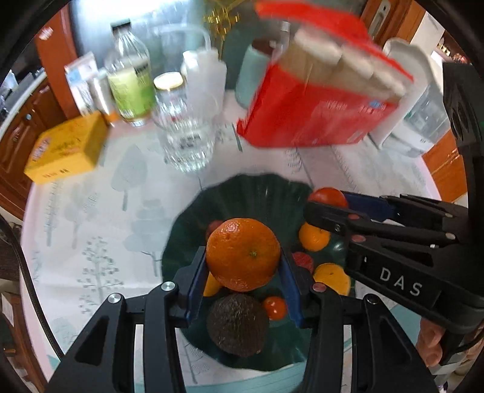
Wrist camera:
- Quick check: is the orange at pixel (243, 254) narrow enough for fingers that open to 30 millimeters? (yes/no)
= No.
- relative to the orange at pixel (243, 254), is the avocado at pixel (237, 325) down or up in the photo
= down
